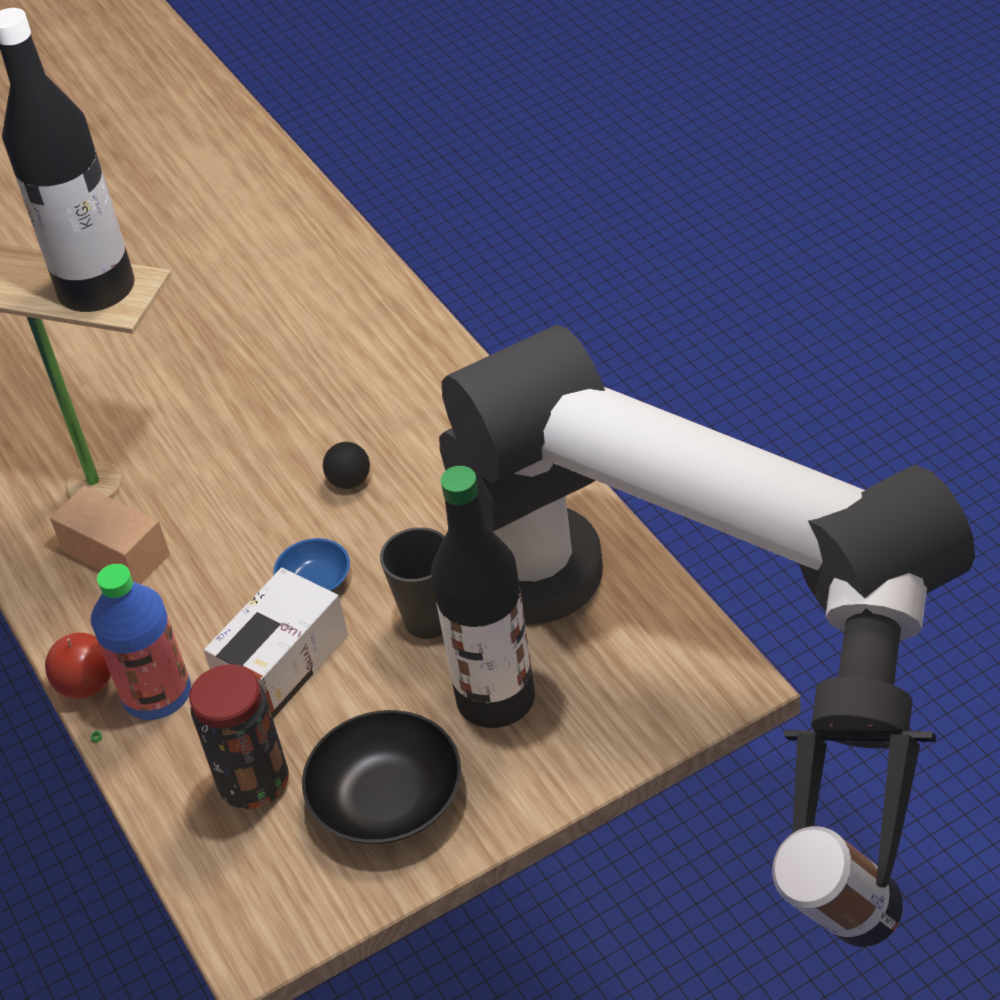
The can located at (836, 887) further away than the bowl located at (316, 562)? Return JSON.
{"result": false}
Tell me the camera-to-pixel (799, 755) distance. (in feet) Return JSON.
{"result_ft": 5.5}
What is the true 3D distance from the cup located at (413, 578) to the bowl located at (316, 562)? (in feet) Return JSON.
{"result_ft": 0.4}
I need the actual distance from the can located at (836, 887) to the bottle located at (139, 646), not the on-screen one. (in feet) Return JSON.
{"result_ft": 2.3}
